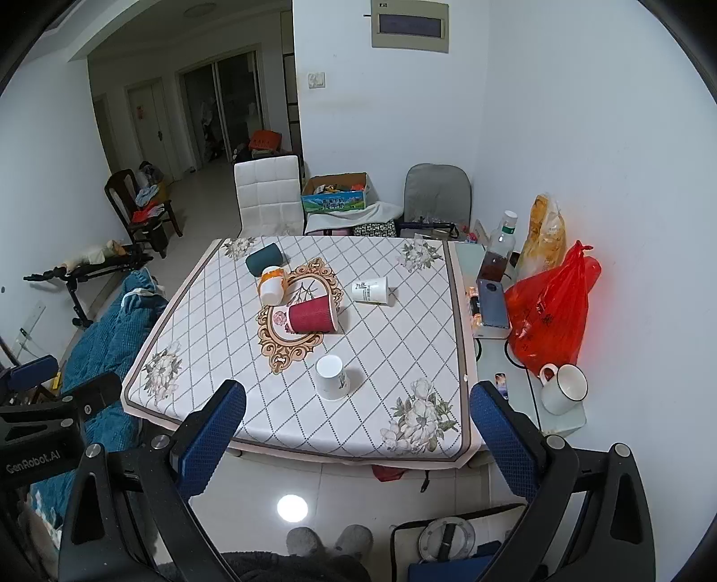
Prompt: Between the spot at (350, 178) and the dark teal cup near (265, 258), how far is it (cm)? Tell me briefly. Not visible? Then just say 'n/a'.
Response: 94.4 centimetres or so.

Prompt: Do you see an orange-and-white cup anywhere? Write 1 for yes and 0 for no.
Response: 1

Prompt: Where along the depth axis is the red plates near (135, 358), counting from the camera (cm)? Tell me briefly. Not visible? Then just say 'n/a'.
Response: n/a

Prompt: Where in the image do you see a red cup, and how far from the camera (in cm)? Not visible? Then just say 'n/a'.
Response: (313, 316), 61.7 centimetres

